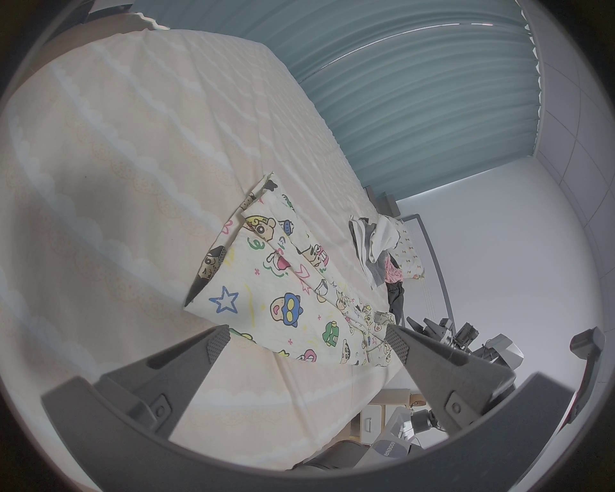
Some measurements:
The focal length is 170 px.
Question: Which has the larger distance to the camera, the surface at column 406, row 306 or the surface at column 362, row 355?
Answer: The surface at column 406, row 306 is the farther one.

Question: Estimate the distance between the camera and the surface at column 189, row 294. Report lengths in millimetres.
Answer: About 117 millimetres.

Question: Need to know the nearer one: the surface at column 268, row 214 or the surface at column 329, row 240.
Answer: The nearer one is the surface at column 268, row 214.

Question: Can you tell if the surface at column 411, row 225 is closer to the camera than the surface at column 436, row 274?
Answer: no

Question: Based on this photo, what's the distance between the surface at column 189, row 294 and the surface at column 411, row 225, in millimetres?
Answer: The distance is about 2018 millimetres.

